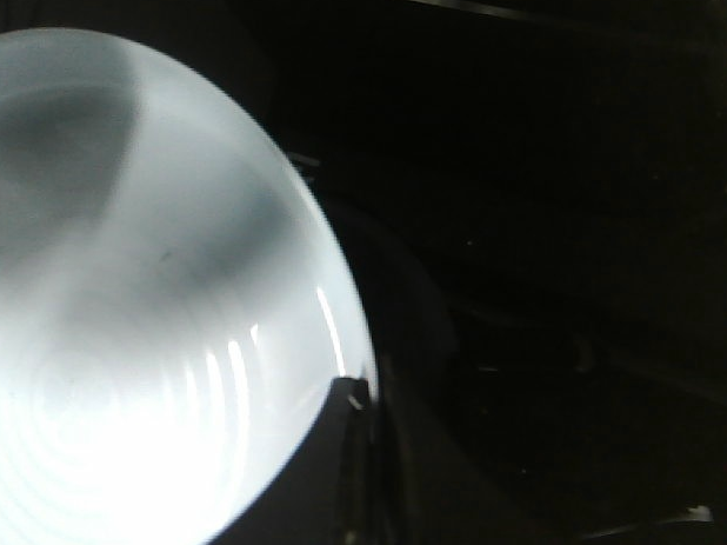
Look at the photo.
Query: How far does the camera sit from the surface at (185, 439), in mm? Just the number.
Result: 138
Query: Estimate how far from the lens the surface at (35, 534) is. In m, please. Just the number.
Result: 0.141
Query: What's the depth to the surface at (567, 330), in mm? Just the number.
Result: 168
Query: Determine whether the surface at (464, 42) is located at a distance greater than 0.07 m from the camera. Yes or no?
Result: yes
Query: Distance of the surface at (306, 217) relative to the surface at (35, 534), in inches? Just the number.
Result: 4.0
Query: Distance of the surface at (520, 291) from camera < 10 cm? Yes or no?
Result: no
